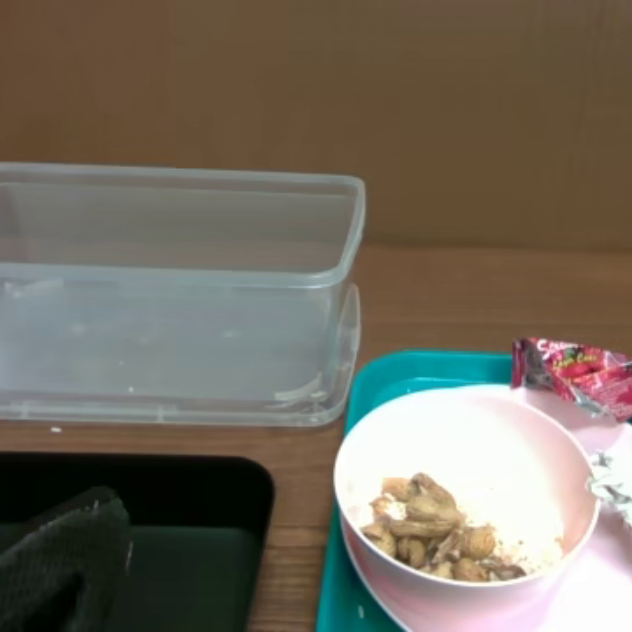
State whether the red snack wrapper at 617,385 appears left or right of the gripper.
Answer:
Right, as far as I can tell.
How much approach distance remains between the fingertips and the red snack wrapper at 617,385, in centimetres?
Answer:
23.7 cm in the pointing direction.
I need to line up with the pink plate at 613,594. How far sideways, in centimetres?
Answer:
My estimate is 9.7 cm right.
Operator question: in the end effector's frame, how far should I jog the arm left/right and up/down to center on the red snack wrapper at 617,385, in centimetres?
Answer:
It's 13.8 cm right and 12.6 cm down.
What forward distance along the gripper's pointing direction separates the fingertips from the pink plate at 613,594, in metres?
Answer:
About 0.107 m along the axis.
